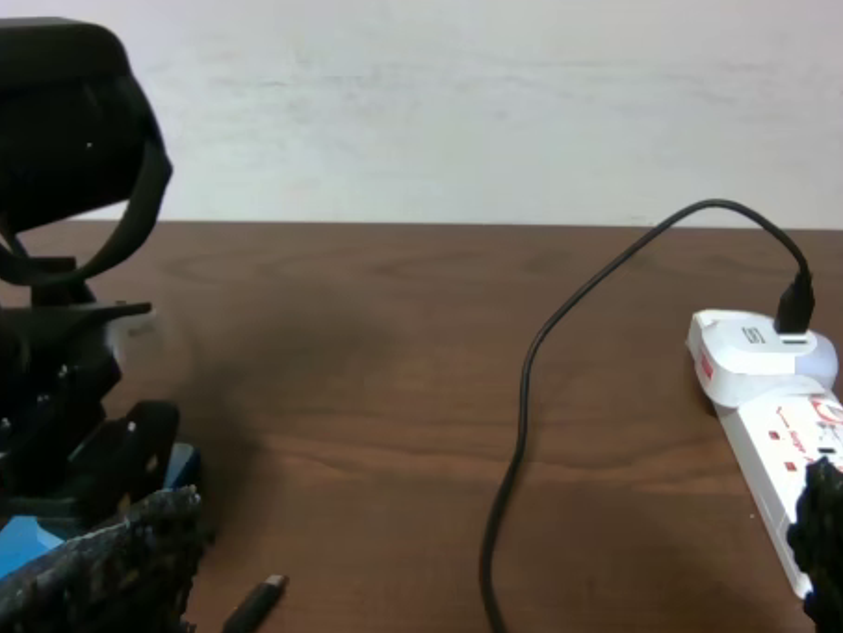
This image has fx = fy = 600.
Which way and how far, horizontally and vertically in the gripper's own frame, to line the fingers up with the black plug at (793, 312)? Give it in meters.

Right 0.166 meters, down 0.058 meters.

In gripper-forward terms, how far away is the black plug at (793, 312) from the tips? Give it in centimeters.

22.0 centimeters.

